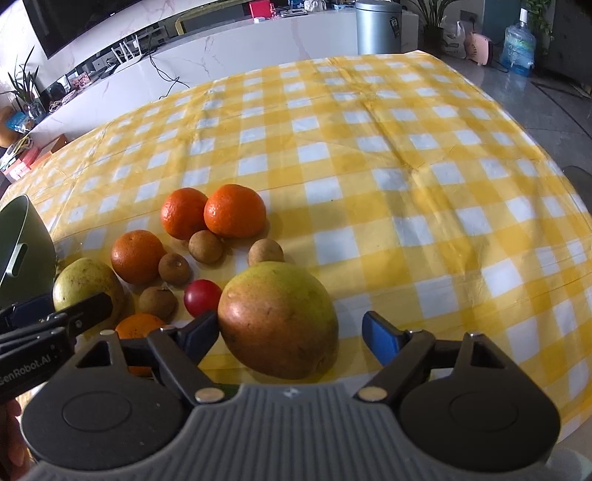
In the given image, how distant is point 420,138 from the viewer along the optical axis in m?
0.259

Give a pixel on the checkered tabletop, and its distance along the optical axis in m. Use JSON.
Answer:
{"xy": [370, 130], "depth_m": 0.275}

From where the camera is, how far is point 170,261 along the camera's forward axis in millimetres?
194

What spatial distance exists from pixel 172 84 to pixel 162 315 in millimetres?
1661

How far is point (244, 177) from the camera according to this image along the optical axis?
0.260 metres

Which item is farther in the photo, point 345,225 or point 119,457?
point 345,225

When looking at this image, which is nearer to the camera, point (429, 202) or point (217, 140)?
point (429, 202)

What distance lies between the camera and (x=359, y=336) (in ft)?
0.539

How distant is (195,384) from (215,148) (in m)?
0.285

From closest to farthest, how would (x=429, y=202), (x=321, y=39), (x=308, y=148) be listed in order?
(x=429, y=202) → (x=308, y=148) → (x=321, y=39)

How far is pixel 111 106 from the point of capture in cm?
132.8

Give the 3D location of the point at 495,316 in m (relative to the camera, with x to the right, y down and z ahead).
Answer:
(0.142, 0.047, 0.151)

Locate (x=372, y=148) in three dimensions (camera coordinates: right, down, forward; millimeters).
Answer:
(80, -101, 258)

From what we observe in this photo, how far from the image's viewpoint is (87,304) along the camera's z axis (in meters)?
0.139

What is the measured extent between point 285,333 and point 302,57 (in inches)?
65.57

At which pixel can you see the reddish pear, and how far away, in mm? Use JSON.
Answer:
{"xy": [278, 319], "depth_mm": 119}

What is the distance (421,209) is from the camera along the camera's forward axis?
20.8 centimetres

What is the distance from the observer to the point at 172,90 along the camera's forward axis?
1.364 metres

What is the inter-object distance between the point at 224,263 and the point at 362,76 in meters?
0.351
